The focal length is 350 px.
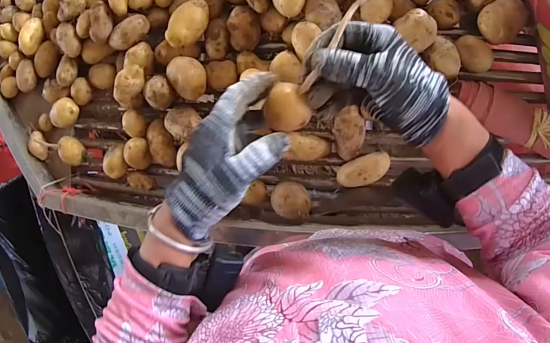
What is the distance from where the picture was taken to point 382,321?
0.199 m

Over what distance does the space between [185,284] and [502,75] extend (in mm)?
487

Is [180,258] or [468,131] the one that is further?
[180,258]

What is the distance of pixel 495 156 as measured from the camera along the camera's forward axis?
0.257 m

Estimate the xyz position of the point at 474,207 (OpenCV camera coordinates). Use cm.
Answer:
(17.5, 3.8, 28.0)

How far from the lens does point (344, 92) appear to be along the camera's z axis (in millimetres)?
309

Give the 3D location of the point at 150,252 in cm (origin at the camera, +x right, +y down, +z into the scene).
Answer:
(-10.5, 7.1, 28.1)

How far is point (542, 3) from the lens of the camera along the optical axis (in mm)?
321

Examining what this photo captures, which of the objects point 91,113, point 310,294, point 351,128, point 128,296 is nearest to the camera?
point 310,294

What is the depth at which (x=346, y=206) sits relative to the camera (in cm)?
46.5

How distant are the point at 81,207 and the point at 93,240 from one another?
345 millimetres

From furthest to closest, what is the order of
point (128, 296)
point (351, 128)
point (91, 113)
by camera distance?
1. point (91, 113)
2. point (351, 128)
3. point (128, 296)

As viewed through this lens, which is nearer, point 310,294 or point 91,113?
point 310,294

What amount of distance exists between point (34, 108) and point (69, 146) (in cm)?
16.2

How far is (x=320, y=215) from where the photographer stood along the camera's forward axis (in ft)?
1.539

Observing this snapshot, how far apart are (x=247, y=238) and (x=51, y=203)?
12.63 inches

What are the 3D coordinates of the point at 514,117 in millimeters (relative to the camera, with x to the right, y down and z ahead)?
(316, -60, 385)

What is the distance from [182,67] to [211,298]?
0.282m

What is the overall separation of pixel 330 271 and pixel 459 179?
0.133m

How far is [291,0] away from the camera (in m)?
0.395

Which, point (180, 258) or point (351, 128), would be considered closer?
point (180, 258)

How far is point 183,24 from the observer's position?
0.427 m

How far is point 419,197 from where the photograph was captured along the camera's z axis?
0.306m
